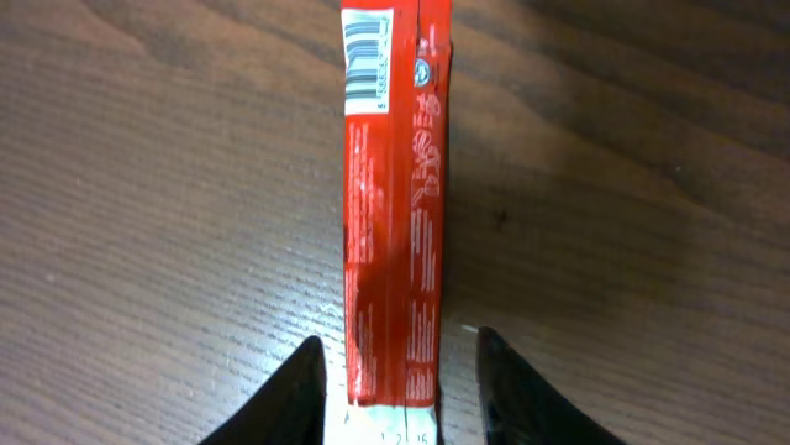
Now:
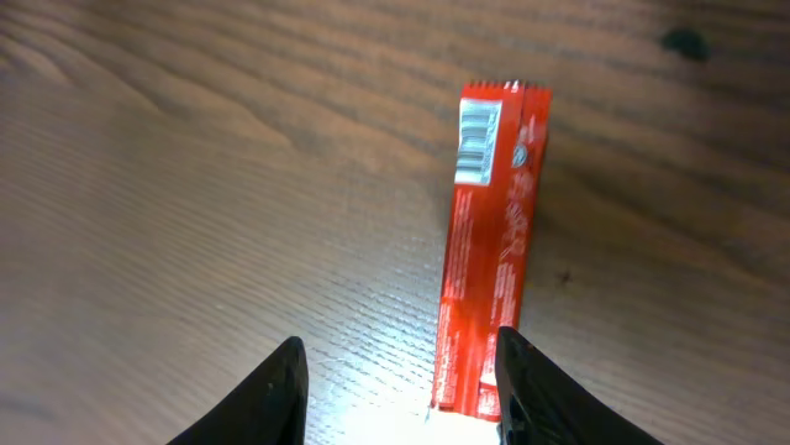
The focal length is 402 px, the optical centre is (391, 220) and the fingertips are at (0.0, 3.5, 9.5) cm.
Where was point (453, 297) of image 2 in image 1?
[360, 260]
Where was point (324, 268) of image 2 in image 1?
[199, 219]
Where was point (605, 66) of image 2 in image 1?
out of view
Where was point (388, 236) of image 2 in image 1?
[283, 173]
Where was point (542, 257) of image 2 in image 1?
[471, 193]
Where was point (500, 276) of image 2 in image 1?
[415, 226]
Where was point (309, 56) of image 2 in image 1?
out of view
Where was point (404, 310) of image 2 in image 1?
[306, 267]
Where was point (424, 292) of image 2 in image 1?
[330, 242]
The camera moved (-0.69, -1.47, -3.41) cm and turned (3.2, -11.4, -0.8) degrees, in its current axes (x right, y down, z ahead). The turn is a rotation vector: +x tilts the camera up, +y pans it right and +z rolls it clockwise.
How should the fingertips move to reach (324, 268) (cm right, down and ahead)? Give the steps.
Match in image 1: (199, 219)
Lens distortion: small
Without the rotation = (199, 219) rotated by (-3.2, 11.4, 0.8) degrees = (290, 239)
Shift in x = 290 − 324 = -34 px
Pixels from centre = 290 − 391 = -101 px
Depth = (focal length × move right − pixels from centre × move ahead) / shift = (402 × (-0.69) − (-101) × (-3.41)) / (-34) = (-277.38 − 344.41) / (-34) = -621.79 / (-34) = 18.3 cm
Right of the camera = (x − centre x) × depth / focal length = (324 − 391) × 18.3 / 402 = -3.1 cm
Down from the camera = (y − centre y) × depth / focal length = (268 − 220) × 18.3 / 402 = 2.2 cm
Offset = (right, down, depth) − fingertips = (-3.1, 2.2, 18.3) − (0.0, 3.5, 9.5) = (-3.1, -1.3, 8.8) cm
Between the fingers? no
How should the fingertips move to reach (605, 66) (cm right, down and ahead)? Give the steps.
Match in image 1: out of view, so can't triangulate
Depth ≈ 14.5 cm
Right of the camera = (x − centre x) × depth / focal length = (605 − 391) × 14.5 / 402 = 7.7 cm
Down from the camera = (y − centre y) × depth / focal length = (66 − 220) × 14.5 / 402 = -5.6 cm
Offset = (right, down, depth) − fingertips = (7.7, -5.6, 14.5) − (0.0, 3.5, 9.5) = (7.7, -9.1, 5.0) cm
Between the fingers? no
